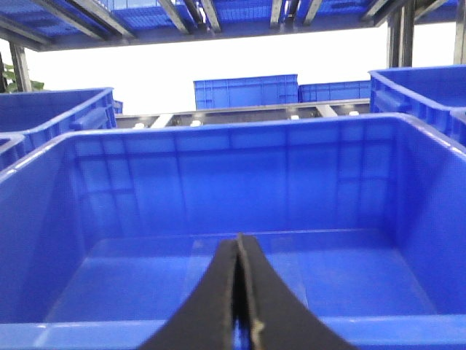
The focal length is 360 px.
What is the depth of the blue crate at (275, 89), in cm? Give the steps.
True size: about 38.2 cm
Edge pixels: (195, 95), (297, 88)
Size in the image = sqrt((297 - 195)^2 + (95 - 88)^2) = 102 px
Depth = focal length * true size / size in the image = 360 * 38.2 / 102 = 134.8 cm
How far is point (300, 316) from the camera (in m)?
0.072
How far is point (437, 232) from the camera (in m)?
0.342
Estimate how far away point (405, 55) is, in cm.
162.7
